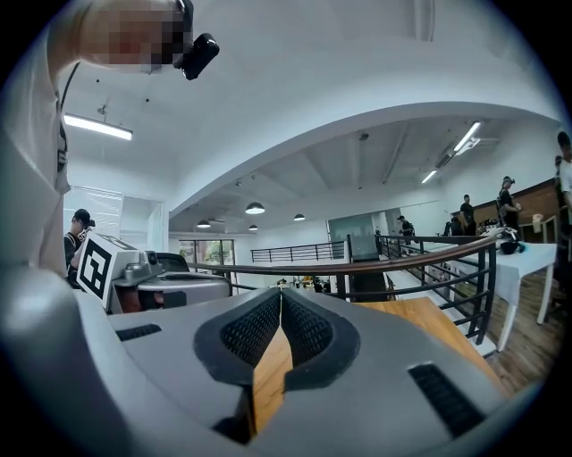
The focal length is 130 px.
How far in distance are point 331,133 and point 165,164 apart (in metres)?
3.975

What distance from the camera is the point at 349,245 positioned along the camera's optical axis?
6.357 metres

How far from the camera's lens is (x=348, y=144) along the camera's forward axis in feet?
10.871

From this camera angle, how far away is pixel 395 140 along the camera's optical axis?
2869mm

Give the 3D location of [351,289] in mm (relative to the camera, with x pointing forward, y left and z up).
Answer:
(4449, -2551, -2374)

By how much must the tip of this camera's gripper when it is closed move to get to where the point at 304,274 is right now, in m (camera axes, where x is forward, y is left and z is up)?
(1.025, -0.192, -0.370)

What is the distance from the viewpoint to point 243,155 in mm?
1568

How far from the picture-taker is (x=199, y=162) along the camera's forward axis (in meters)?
2.255

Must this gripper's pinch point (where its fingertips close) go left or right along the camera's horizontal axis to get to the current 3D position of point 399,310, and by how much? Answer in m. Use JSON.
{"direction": "right", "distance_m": 0.729}

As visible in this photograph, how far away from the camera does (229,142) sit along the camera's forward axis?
5.890 ft

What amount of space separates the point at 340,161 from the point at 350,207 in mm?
3098

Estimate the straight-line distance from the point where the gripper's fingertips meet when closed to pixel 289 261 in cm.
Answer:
836.7

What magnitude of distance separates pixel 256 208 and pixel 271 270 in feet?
9.049

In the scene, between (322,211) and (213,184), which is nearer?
(213,184)

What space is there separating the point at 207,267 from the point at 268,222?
21.881ft

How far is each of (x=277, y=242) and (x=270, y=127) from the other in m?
7.391

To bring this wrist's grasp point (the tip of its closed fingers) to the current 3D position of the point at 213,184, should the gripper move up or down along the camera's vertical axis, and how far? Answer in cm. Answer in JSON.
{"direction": "up", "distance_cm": 70.9}

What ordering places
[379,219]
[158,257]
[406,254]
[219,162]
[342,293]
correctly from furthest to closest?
[379,219]
[406,254]
[219,162]
[342,293]
[158,257]

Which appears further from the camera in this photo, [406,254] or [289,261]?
[289,261]

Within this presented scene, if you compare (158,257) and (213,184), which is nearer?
(158,257)

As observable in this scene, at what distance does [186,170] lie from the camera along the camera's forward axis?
8.551 feet

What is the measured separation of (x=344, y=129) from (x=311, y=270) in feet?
4.528

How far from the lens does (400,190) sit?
211.37 inches

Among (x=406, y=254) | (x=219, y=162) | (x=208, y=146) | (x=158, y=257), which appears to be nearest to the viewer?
(x=158, y=257)

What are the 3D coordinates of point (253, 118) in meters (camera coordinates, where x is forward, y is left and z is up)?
(1.592, 0.416, 1.518)

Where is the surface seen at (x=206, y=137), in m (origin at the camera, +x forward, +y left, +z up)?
(2.250, 1.565, 1.813)

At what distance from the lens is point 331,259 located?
23.317 ft
